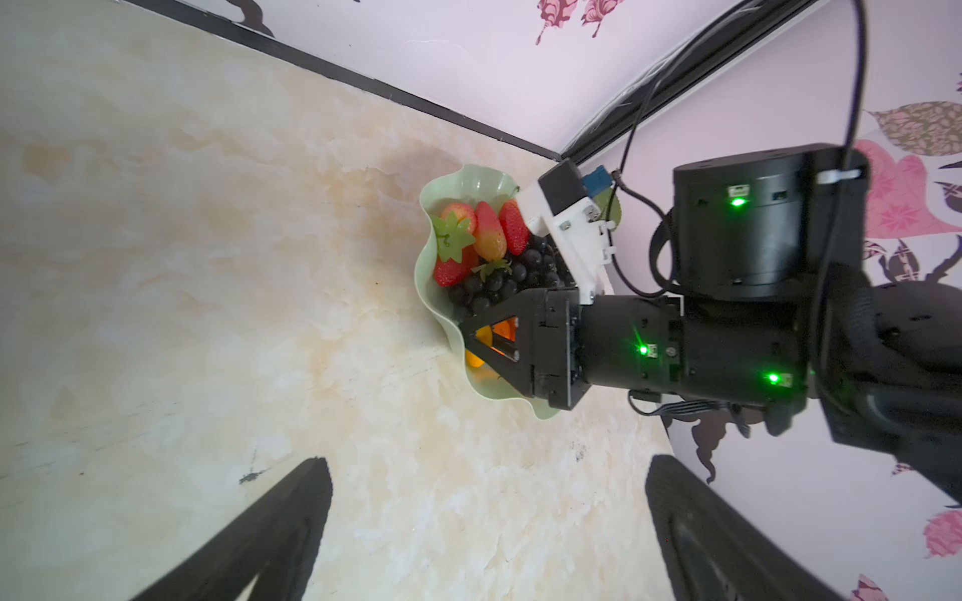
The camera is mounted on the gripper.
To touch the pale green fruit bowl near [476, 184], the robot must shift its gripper 0.006 metres left, 0.022 metres up and 0.277 metres forward.
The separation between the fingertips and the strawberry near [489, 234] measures 0.228 metres.
